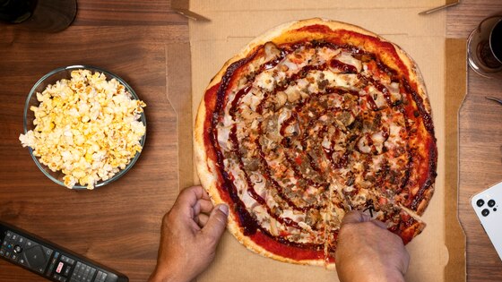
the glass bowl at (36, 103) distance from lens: 1.010 m.
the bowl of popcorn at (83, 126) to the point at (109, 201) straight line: 0.119 m.
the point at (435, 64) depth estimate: 1.011 m.
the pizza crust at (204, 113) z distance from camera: 1.027 m.
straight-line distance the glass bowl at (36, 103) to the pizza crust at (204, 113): 0.237 m.
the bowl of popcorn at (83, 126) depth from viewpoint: 0.987 m.
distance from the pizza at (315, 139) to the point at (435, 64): 0.200 m.
